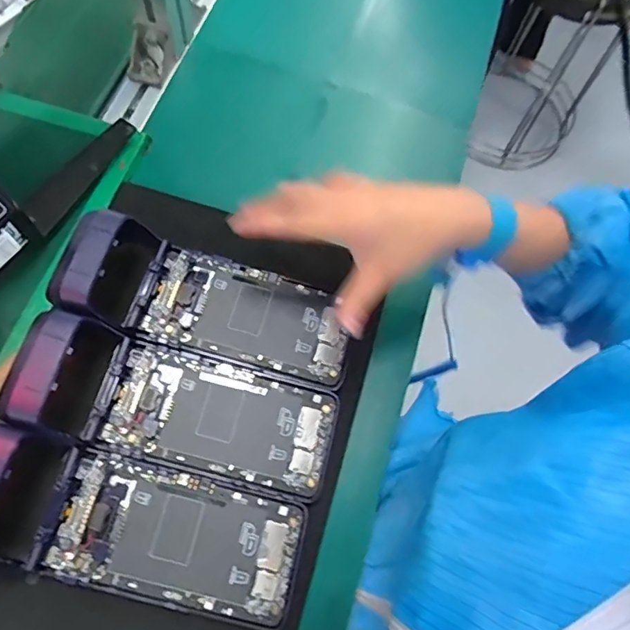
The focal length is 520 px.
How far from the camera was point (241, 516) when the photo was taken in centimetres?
34.7

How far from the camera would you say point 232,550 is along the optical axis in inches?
13.34

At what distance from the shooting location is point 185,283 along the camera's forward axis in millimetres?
399

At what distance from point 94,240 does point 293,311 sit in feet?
0.509

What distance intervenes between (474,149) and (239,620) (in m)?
1.461

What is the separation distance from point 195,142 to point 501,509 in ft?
1.859

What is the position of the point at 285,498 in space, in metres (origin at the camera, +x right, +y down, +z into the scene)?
(-0.021, 0.126, 0.355)

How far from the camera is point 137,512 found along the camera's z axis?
1.115 feet

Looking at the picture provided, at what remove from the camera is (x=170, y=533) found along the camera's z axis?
339mm

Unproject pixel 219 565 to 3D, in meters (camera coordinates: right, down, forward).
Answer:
(-0.062, 0.163, 0.335)

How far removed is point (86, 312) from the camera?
35.6 cm

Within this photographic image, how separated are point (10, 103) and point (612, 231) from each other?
19.79 inches

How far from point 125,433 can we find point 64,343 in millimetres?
75

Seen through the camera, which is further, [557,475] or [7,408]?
[7,408]

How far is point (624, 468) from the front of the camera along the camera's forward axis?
8.72 inches

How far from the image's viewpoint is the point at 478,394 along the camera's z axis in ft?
2.356

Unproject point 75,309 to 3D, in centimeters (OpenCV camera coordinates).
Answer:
(-16.7, -0.4, 35.4)

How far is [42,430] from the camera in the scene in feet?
1.060

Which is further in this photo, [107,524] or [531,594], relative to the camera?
[107,524]

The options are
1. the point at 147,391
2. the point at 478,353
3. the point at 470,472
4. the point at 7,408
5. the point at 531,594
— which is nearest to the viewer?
the point at 531,594

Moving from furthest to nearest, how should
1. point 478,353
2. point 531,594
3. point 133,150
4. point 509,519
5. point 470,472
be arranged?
point 478,353, point 133,150, point 470,472, point 509,519, point 531,594

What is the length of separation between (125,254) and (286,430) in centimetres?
19.4

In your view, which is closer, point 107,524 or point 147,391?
point 107,524
